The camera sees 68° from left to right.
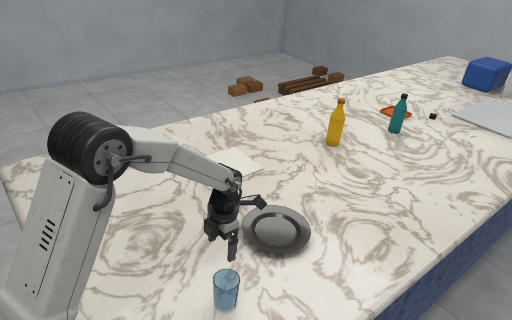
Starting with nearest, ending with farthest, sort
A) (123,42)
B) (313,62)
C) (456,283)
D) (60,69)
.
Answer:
1. (456,283)
2. (60,69)
3. (123,42)
4. (313,62)

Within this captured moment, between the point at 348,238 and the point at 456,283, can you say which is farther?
the point at 456,283

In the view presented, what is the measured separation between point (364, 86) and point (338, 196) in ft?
4.235

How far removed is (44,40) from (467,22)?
445.3 cm

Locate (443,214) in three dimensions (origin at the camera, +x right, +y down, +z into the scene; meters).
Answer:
(0.671, 0.195, 1.346)

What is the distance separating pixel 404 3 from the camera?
440.3cm

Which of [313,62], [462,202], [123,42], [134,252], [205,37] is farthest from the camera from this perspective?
[313,62]

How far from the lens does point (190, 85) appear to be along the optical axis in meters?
4.608

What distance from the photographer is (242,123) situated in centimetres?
183.8

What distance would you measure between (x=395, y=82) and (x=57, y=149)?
98.07 inches

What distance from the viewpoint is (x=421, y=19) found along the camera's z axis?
430.2 cm

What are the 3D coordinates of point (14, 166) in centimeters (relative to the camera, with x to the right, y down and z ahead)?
(-88.5, 2.4, 138.0)

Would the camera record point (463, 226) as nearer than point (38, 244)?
No

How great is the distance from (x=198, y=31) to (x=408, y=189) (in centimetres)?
429.1

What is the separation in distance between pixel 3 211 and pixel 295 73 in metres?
3.953

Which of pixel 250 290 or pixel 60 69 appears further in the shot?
pixel 60 69

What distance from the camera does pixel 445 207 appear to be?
4.539ft

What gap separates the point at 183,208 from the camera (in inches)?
49.45

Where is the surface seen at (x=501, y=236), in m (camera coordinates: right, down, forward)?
(1.692, 0.527, 2.594)

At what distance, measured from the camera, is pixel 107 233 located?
1.129m

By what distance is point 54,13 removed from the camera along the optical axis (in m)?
3.921

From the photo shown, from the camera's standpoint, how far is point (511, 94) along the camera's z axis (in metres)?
2.558

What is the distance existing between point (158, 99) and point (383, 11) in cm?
292.7
